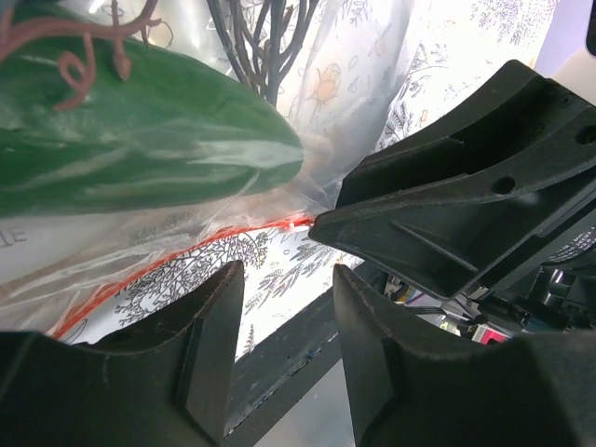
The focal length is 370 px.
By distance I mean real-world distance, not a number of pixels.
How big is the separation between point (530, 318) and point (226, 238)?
0.310 m

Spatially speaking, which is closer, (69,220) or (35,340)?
(35,340)

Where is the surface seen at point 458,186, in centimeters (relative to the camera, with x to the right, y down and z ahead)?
(6.9, -1.7, 15.0)

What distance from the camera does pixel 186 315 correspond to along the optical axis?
0.089 metres

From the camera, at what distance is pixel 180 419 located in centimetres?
6.8

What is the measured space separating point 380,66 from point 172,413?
0.202 metres

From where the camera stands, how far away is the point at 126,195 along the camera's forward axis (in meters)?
0.117

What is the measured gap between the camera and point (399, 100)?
0.240 meters

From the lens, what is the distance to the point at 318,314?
0.943 ft

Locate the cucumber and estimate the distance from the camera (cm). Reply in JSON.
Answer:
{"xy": [141, 139], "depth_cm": 11.1}

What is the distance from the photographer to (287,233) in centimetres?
20.5

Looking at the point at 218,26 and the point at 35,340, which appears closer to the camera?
the point at 35,340

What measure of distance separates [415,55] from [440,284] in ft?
0.484

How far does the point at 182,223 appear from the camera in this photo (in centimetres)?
14.4

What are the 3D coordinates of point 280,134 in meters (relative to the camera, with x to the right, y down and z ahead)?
(-0.004, -0.040, 0.158)

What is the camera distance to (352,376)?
3.98 inches

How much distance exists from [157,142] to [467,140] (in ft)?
0.459

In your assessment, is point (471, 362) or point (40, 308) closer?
point (471, 362)
